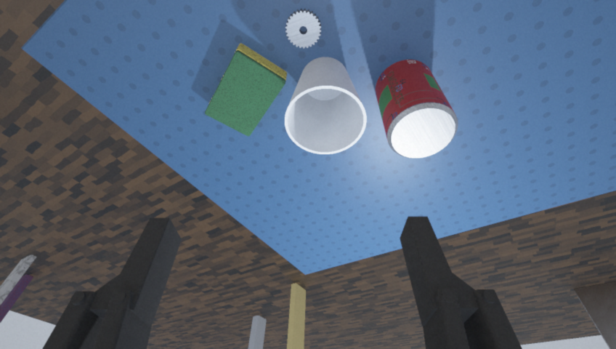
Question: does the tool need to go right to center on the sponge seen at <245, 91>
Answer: No

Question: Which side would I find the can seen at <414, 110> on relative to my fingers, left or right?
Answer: The can seen at <414, 110>? right.

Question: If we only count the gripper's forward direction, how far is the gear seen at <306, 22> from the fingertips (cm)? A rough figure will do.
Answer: 28 centimeters more.

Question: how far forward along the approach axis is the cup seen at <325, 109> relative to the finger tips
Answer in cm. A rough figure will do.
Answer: Around 27 centimeters to go.

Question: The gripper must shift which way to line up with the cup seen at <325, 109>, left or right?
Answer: The answer is right.

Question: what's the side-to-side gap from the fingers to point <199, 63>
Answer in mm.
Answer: Just about 132 millimeters to the left.

